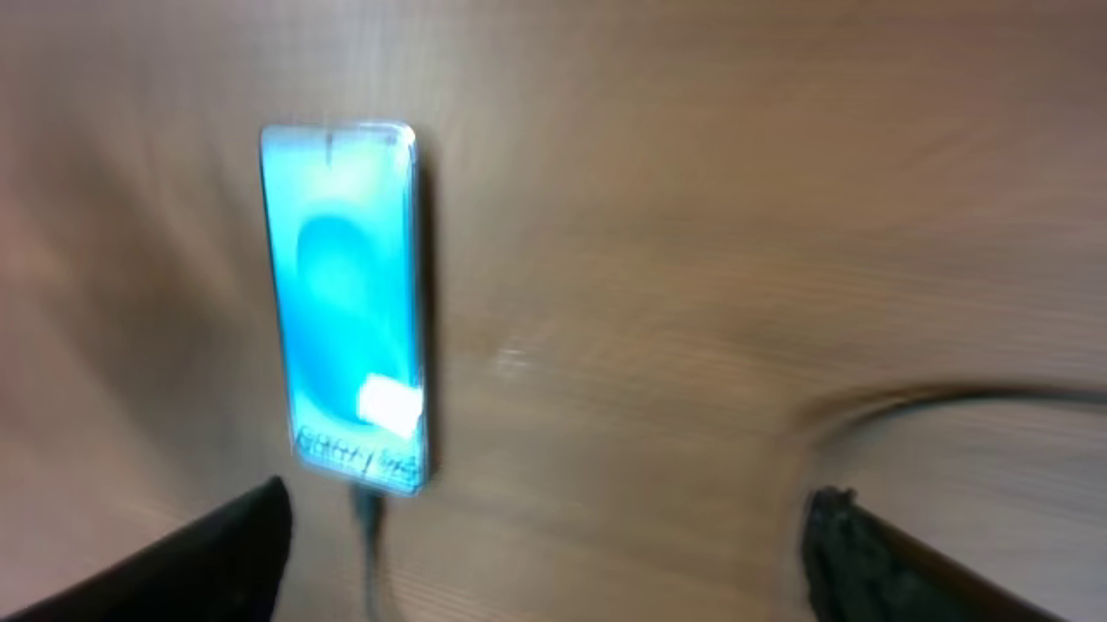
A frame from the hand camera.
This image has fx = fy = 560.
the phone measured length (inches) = 6.0
